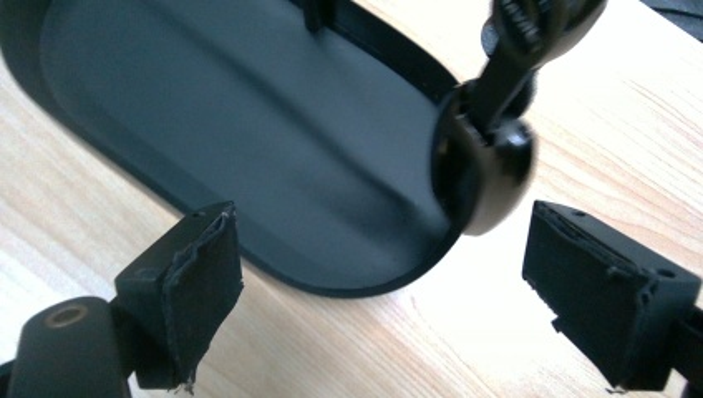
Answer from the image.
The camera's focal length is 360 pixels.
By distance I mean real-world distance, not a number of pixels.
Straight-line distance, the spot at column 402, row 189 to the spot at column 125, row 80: 19 centimeters.
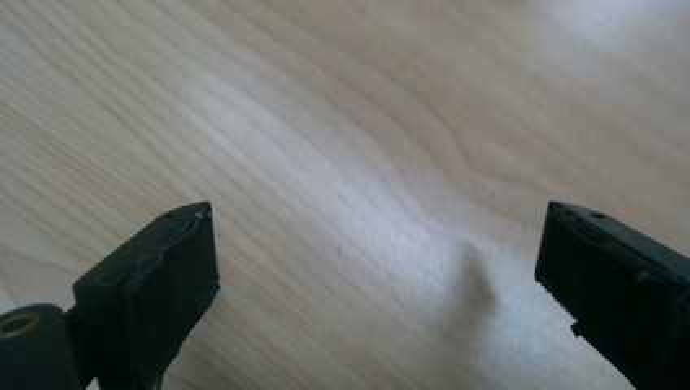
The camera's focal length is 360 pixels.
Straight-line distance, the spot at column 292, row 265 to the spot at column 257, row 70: 8 centimeters.
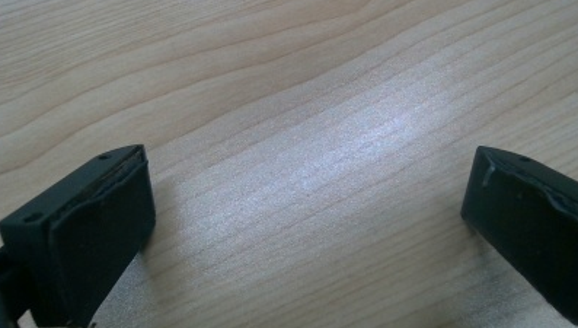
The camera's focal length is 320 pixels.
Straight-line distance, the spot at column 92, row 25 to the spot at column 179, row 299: 11 centimeters.
